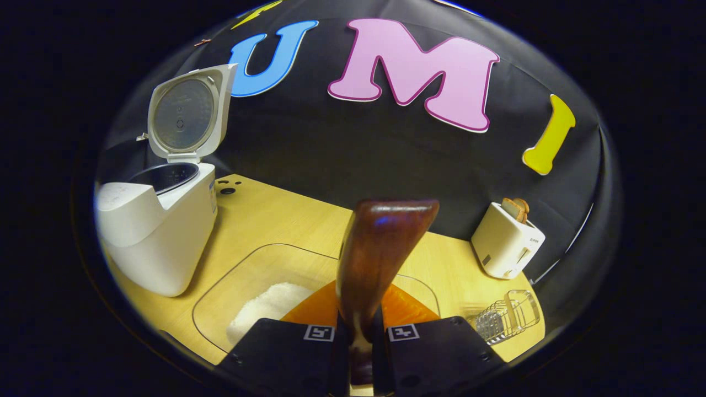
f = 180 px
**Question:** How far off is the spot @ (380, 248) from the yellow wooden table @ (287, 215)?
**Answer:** approx. 43.1 cm

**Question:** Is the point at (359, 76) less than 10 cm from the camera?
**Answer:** no

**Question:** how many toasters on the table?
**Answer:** just one

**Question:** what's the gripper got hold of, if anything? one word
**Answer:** handle

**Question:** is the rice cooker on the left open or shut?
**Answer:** open, lid up

